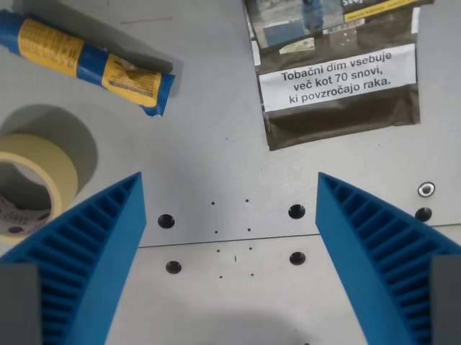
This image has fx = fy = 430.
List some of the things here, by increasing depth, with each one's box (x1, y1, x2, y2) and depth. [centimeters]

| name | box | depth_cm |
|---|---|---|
| blue and yellow tube | [0, 10, 174, 116] | 35.8 |
| beige masking tape roll | [0, 134, 78, 242] | 40.1 |
| brown tobacco pouch | [257, 9, 420, 150] | 40.2 |

